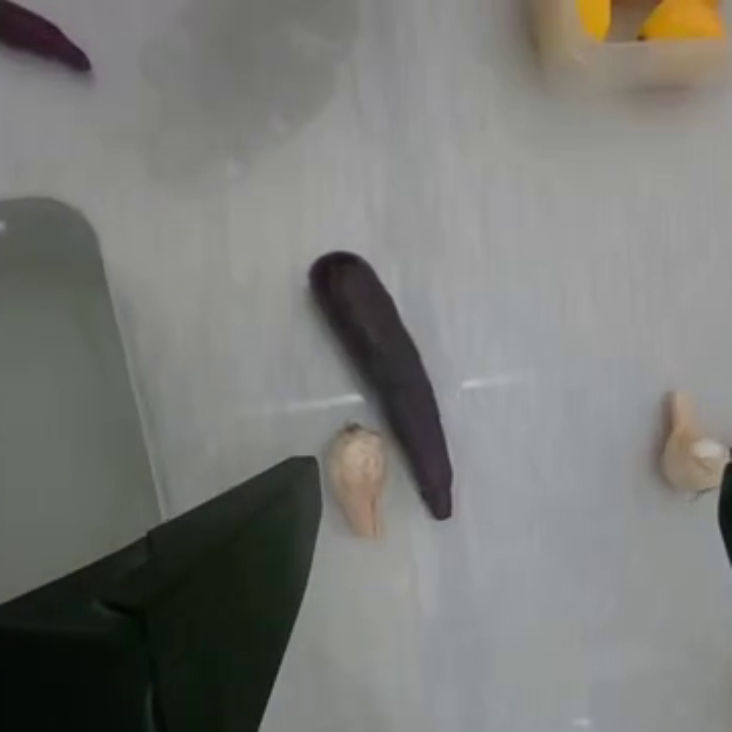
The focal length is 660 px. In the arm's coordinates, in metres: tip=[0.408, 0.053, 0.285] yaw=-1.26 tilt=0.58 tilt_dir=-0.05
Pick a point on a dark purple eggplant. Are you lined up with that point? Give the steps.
Dark purple eggplant: pixel (354, 301)
Spot straight below the gripper: (374, 489)
Error right in the image ≈ -0.016 m
Error up in the image ≈ 0.102 m
Image right, in the arm's axes = (cos(yaw), sin(yaw)) = (cos(-1.26), sin(-1.26)) = (0.306, -0.952)
Image up, in the arm's axes = (-sin(yaw), cos(yaw)) = (0.952, 0.306)
Move = error right · image right + error up · image up = -0.016 · (0.306, -0.952) + 0.102 · (0.952, 0.306) = (0.092, 0.046) m
New position = tip + move = (0.408, 0.053) + (0.092, 0.046) = (0.500, 0.099) m
Distance to move = √(0.092² + 0.046²) = 0.103 m
Lined up (within 0.02 m)? 0.103 ≥ 0.02, so no
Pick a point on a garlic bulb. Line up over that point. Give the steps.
Garlic bulb: pixel (360, 444)
Spot straight below the gripper: (374, 489)
Error right in the image ≈ -0.009 m
Error up in the image ≈ 0.024 m
Image right, in the arm's axes = (cos(yaw), sin(yaw)) = (cos(-1.26), sin(-1.26)) = (0.306, -0.952)
Image up, in the arm's axes = (-sin(yaw), cos(yaw)) = (0.952, 0.306)
Move = error right · image right + error up · image up = -0.009 · (0.306, -0.952) + 0.024 · (0.952, 0.306) = (0.020, 0.016) m
New position = tip + move = (0.408, 0.053) + (0.020, 0.016) = (0.428, 0.069) m
Distance to move = √(0.020² + 0.016²) = 0.026 m
Lined up to begin with (within 0.02 m)? 0.026 ≥ 0.02, so no
